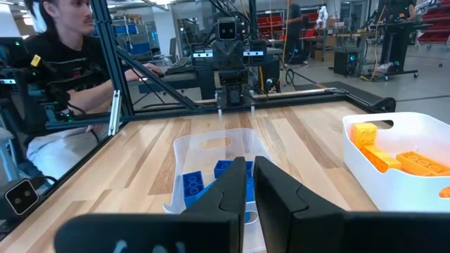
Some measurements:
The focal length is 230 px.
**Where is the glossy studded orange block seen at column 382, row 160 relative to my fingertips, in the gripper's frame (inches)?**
8.8in right, 4.4in down, 8.2in forward

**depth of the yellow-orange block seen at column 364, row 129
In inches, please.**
Around 15.1in

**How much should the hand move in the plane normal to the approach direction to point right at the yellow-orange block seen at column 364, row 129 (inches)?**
8.7in right, 3.3in down

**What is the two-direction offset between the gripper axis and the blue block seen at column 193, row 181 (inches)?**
2.6in left, 5.9in down

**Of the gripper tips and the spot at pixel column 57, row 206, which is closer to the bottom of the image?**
The spot at pixel column 57, row 206

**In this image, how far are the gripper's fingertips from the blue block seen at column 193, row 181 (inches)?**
Around 10.5in

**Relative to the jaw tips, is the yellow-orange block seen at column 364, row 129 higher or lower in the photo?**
Higher

